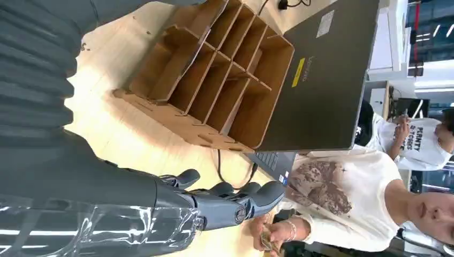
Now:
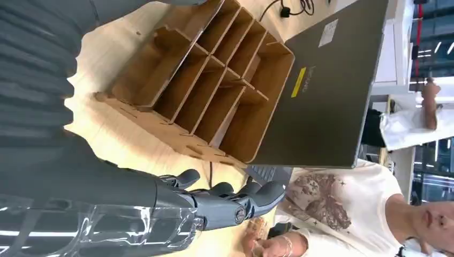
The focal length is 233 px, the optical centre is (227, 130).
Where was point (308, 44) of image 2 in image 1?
[306, 35]
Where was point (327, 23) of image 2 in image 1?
[323, 15]
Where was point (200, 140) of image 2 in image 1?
[211, 128]
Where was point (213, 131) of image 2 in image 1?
[223, 121]
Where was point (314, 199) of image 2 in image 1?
[316, 186]
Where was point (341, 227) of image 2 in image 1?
[342, 212]
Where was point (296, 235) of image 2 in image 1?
[299, 220]
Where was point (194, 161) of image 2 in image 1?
[204, 150]
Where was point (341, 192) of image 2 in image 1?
[342, 178]
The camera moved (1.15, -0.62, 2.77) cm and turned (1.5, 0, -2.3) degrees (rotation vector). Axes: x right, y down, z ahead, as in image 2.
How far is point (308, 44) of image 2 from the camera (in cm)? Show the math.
Same point in image 1: (306, 35)
Lens distortion: small
Corrected for the turn = (306, 35) rotated by (-1.5, 0, 2.3) degrees = (309, 45)
Parallax in x = 309 − 308 = 1 px, too small to triangulate
Depth by eye ≈ 51.1 cm
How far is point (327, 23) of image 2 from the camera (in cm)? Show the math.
Same point in image 1: (323, 15)
Lens distortion: small
Corrected for the turn = (323, 15) rotated by (-1.5, 0, 2.3) degrees = (326, 26)
Parallax in y = 26 − 23 = 3 px, too small to triangulate
Depth by eye ≈ 49.2 cm
